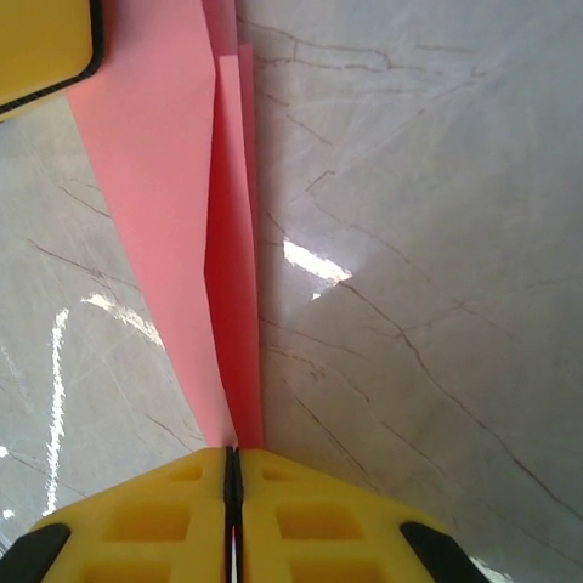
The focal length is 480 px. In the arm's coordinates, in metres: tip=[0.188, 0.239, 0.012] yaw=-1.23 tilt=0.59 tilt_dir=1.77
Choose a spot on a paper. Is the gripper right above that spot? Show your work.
Paper: pixel (160, 122)
Going straight down, the gripper lands at: (250, 454)
Gap right in the picture ≈ -0.014 m
Gap up in the picture ≈ 0.064 m
Picture right, in the arm's axes = (cos(yaw), sin(yaw)) = (cos(-1.23), sin(-1.23)) = (0.334, -0.942)
Picture up, in the arm's axes = (-sin(yaw), cos(yaw)) = (0.942, 0.334)
Move = gap right × picture right + gap up × picture up = -0.014 × (0.334, -0.942) + 0.064 × (0.942, 0.334) = (0.056, 0.035) m
Target = tip + move = (0.188, 0.239) + (0.056, 0.035) = (0.244, 0.274) m
Distance to move = √(0.056² + 0.035²) = 0.066 m
Lined up (within 0.02 m)? 0.066 ≥ 0.02, so no
